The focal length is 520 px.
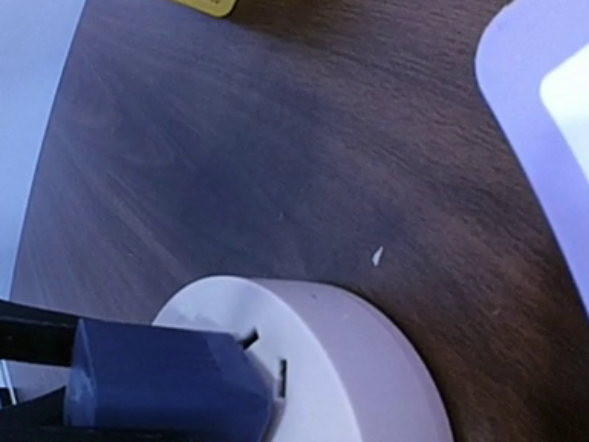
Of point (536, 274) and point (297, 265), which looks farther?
point (297, 265)

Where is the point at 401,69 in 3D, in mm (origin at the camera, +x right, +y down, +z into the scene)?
(27, -38, 125)

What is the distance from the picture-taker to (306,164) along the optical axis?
0.483 feet

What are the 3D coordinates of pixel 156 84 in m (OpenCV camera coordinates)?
(-0.064, -0.065, 0.235)

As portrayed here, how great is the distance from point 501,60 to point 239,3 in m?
0.141

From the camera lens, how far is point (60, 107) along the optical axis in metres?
0.372

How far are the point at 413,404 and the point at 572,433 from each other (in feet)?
0.104

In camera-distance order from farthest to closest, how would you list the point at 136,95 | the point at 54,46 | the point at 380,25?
the point at 54,46 > the point at 136,95 > the point at 380,25

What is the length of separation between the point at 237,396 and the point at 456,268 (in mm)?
52

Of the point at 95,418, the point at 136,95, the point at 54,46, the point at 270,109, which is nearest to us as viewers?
the point at 95,418

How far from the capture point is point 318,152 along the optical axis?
144mm

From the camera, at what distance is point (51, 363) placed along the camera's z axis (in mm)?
99

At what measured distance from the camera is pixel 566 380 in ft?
0.274

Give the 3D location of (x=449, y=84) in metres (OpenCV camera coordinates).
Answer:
(0.036, -0.032, 0.114)

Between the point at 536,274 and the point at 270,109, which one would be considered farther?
the point at 270,109

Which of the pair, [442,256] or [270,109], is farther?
[270,109]

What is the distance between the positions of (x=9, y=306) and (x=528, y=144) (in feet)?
0.331

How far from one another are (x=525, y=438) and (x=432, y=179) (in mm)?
59

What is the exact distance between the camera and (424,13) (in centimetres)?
12.1

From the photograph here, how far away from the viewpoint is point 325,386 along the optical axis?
9.0 cm

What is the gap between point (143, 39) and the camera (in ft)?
0.851

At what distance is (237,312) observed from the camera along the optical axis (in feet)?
0.367

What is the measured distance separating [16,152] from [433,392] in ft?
1.503
